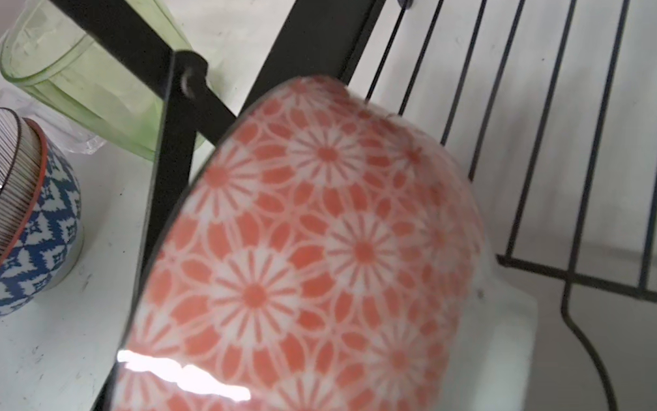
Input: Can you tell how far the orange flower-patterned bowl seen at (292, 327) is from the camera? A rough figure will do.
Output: About 64 millimeters
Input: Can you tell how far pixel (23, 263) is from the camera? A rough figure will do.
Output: About 210 millimeters
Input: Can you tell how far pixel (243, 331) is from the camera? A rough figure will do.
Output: About 64 millimeters
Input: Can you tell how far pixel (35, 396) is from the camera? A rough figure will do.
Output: About 233 millimeters
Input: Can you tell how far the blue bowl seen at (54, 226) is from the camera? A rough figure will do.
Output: About 221 millimeters
